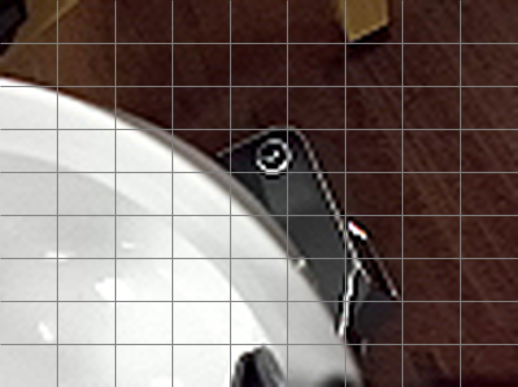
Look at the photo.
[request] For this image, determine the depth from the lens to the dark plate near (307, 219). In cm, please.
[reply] 62.5 cm or so.
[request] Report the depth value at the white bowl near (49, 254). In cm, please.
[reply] Its depth is about 16.8 cm.
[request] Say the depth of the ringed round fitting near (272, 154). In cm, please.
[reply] Around 65.5 cm.
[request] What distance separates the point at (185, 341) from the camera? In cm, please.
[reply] 17.0 cm.
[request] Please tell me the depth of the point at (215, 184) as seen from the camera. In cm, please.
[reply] I'd estimate 12.8 cm.
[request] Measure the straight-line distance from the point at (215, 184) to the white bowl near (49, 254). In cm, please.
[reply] Close to 9.3 cm.
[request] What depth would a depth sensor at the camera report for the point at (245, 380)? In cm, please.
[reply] Roughly 10.6 cm.
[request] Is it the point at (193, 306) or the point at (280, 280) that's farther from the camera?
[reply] The point at (193, 306) is the farther one.
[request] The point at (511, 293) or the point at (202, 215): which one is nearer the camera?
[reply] The point at (202, 215), by the look of it.
